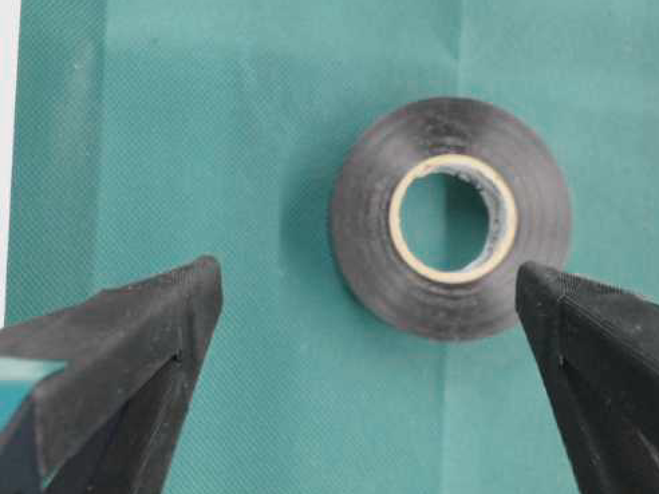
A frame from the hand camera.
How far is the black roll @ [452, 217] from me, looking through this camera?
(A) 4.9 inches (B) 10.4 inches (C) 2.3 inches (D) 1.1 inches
(B) 10.4 inches
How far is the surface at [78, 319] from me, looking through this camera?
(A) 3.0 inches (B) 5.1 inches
(B) 5.1 inches
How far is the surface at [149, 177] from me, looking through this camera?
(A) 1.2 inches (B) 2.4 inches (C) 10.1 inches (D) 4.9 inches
(C) 10.1 inches
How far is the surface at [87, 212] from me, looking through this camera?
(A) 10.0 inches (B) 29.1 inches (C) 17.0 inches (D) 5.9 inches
(A) 10.0 inches
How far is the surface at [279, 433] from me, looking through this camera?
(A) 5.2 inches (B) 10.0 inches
(B) 10.0 inches
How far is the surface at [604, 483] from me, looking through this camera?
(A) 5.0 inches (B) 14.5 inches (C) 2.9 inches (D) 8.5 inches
(A) 5.0 inches
